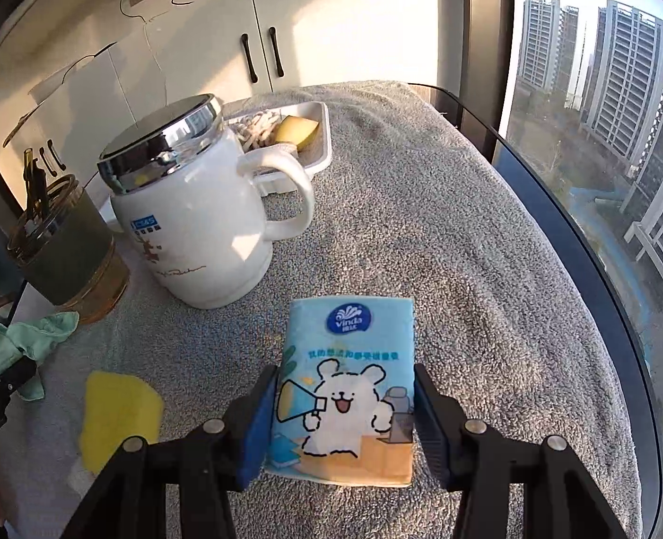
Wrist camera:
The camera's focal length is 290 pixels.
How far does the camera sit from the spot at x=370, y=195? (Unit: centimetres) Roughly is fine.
24 centimetres.
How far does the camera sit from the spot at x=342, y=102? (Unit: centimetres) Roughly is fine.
41 centimetres.
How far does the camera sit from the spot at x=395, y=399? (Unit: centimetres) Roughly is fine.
9 centimetres.
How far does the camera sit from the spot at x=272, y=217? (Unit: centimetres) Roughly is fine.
23 centimetres.
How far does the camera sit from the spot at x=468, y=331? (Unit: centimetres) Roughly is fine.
15 centimetres.
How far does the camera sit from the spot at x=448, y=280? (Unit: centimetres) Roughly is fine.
17 centimetres.
